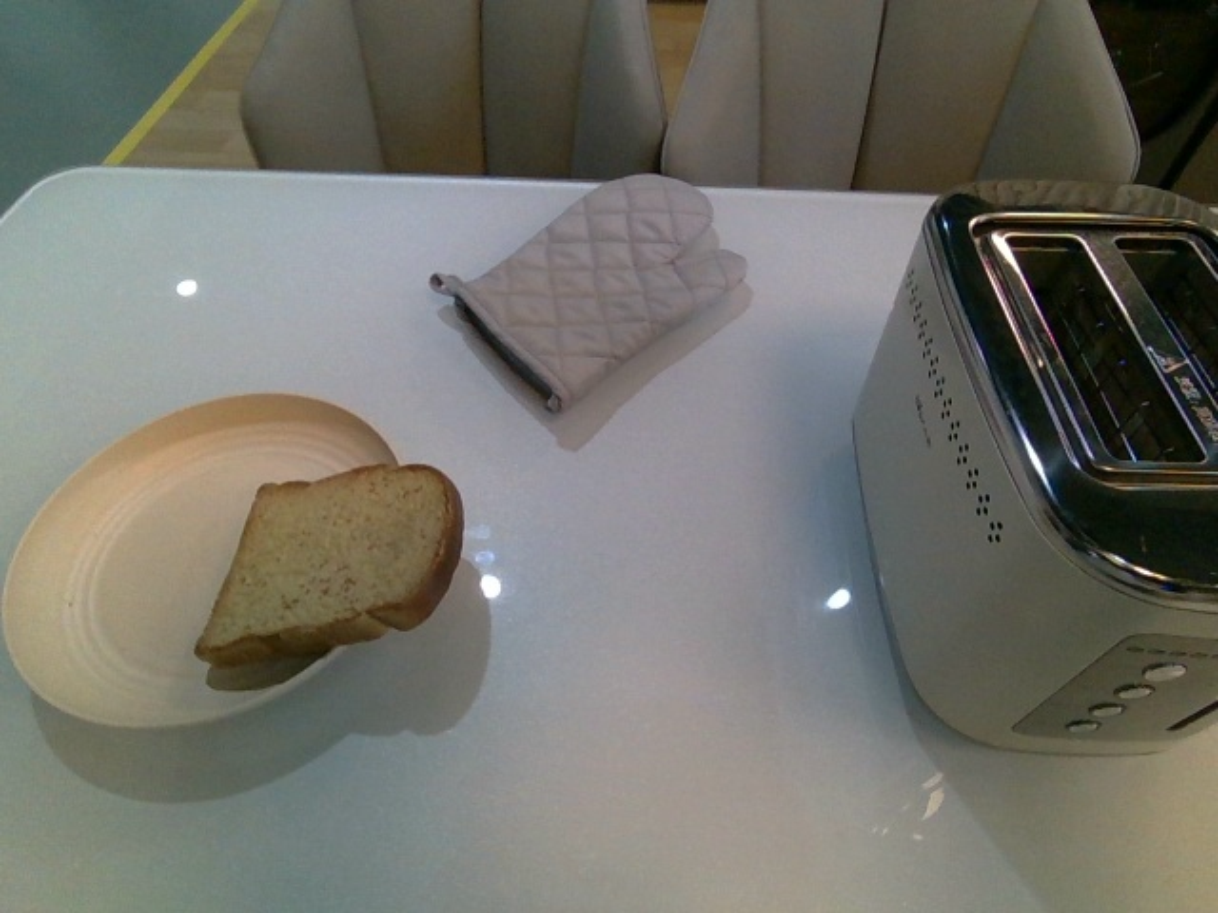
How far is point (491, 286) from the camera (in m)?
0.575
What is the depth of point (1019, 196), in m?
0.407
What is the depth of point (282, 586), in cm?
40.8
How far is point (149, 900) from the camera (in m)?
0.360
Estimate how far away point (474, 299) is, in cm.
56.7
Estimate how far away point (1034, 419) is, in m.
0.291
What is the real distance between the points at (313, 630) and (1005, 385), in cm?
34.9
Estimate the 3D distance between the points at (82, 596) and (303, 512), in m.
0.137
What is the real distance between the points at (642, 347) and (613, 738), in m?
0.285
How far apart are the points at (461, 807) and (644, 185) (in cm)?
53.1
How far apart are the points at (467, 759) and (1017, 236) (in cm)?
40.1
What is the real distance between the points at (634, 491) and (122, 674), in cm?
31.6
